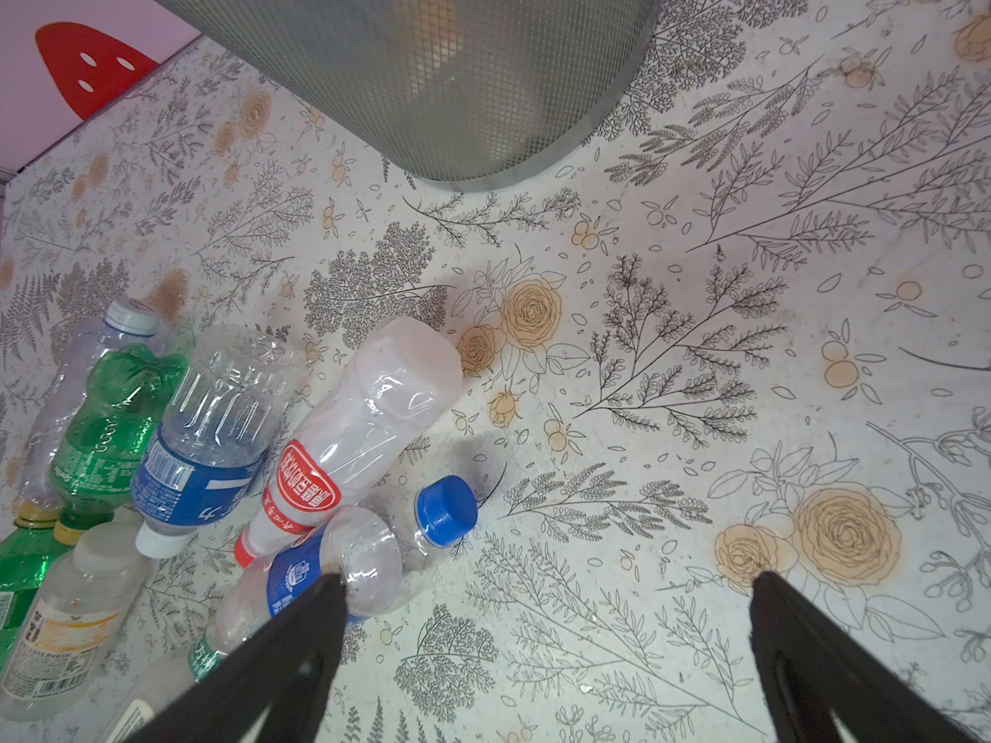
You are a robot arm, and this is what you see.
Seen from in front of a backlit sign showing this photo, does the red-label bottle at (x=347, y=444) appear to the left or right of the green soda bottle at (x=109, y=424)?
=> right
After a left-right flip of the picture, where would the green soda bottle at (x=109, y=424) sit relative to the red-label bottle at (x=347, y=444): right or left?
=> right
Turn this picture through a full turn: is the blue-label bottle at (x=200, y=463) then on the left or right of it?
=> left
